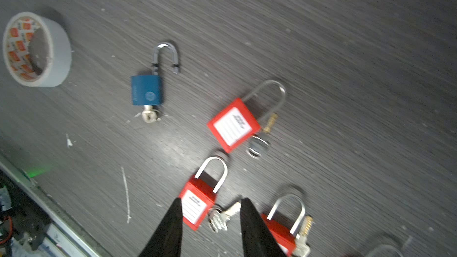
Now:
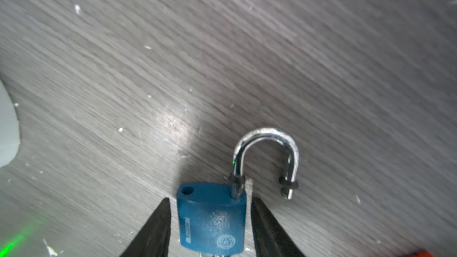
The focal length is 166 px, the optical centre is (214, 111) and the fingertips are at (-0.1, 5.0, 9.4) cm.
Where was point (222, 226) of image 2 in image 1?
[147, 85]
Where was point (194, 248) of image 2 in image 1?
[138, 103]
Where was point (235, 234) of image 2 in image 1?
[154, 91]
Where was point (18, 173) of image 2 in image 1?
[64, 88]
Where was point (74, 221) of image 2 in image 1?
[85, 115]
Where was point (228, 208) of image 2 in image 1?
[150, 76]
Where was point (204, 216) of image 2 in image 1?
[141, 82]
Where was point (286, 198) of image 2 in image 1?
[175, 72]
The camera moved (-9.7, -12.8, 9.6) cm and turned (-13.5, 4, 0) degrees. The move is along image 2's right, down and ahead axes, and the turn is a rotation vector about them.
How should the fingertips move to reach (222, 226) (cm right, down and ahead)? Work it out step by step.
Same point in image 1: (147, 85)
Lens distortion: small
With the camera's turn undone = (147, 85) rotated by (13.5, -4, 0) degrees = (128, 41)
Parallax in y = 41 - 226 = -185 px
Pixels from centre = 41 - 111 = -70 px
Depth = (focal length × move down - pixels from centre × move ahead) / parallax = (166 × (-12.8) - (-70) × 9.6) / (-185) = (-2124.8 - (-672)) / (-185) = -1452.8 / (-185) = 7.9 cm
Right of the camera ≈ 0.4 cm
Down from the camera ≈ 5.1 cm
Offset = (right, down, depth) - fingertips = (0.4, 5.1, 7.9) - (-0.1, 5.0, 9.4) = (0.5, 0.1, -1.5) cm
Between the fingers? yes
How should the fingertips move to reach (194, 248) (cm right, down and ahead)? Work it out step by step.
Same point in image 1: (138, 103)
Lens distortion: small
With the camera's turn undone = (138, 103) rotated by (13.5, -4, 0) degrees = (120, 62)
Parallax in y = 62 - 248 = -186 px
Pixels from centre = 62 - 111 = -49 px
Depth = (focal length × move down - pixels from centre × move ahead) / parallax = (166 × (-12.8) - (-49) × 9.6) / (-186) = (-2124.8 - (-470.4)) / (-186) = -1654.4 / (-186) = 8.9 cm
Right of the camera ≈ -1.0 cm
Down from the camera ≈ 6.9 cm
Offset = (right, down, depth) - fingertips = (-1.0, 6.9, 8.9) - (-0.1, 5.0, 9.4) = (-0.9, 1.9, -0.5) cm
Between the fingers? maybe
